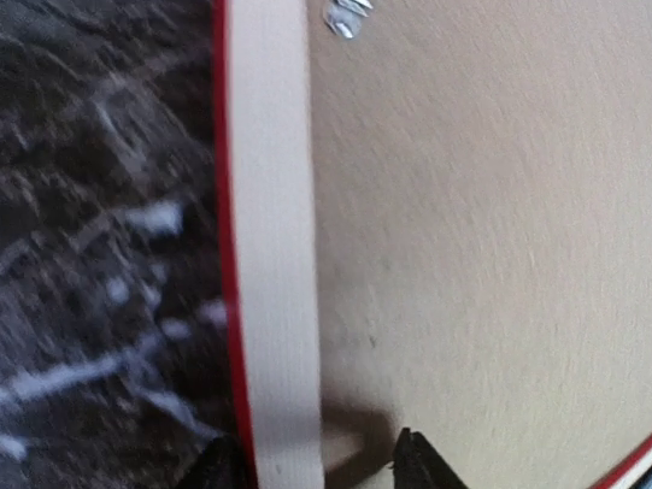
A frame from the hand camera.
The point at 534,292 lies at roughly 123mm from the camera.
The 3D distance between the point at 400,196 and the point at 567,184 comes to 71mm.
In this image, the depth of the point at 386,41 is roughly 95mm.
